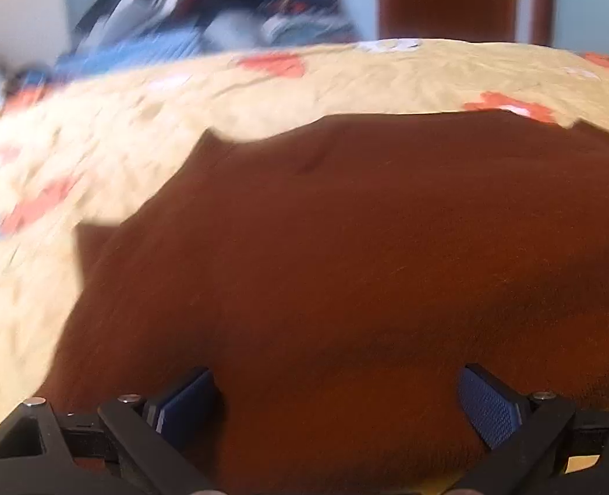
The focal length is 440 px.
Give me the depth of the spot at (271, 10). [centimetres] Roughly is fine.
178 cm
Give me the depth of the spot at (514, 483). [centimetres] Roughly is fine.
6 cm
Give me the depth of the spot at (222, 24). [centimetres] Roughly is fine.
171 cm
